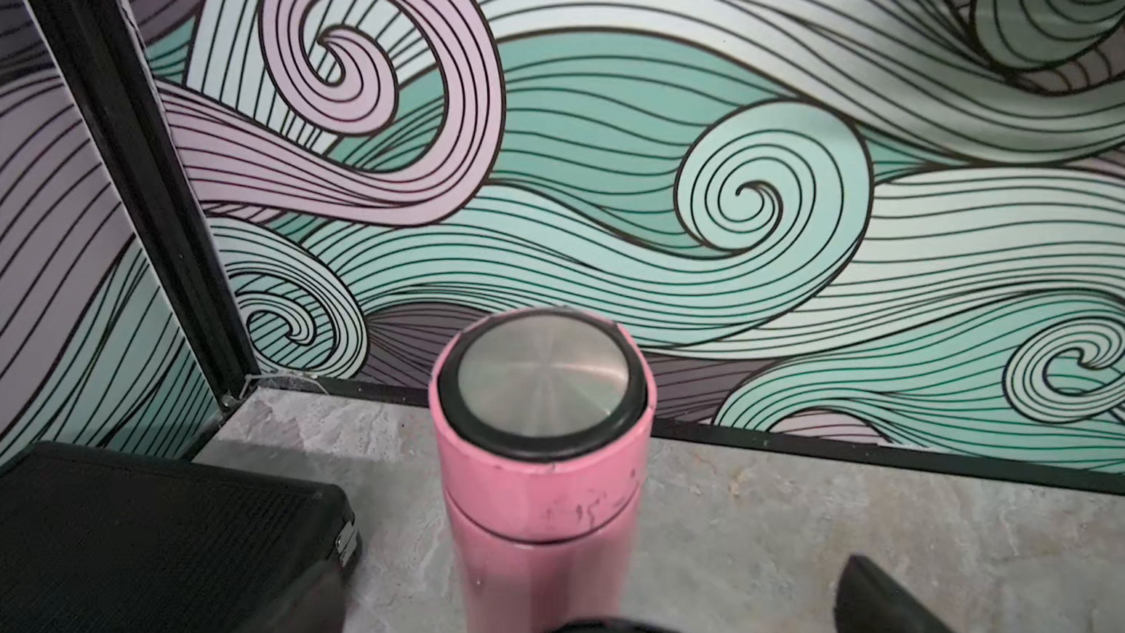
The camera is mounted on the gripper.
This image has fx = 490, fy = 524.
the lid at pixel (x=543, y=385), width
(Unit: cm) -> 5.7
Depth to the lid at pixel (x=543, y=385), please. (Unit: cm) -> 13.6
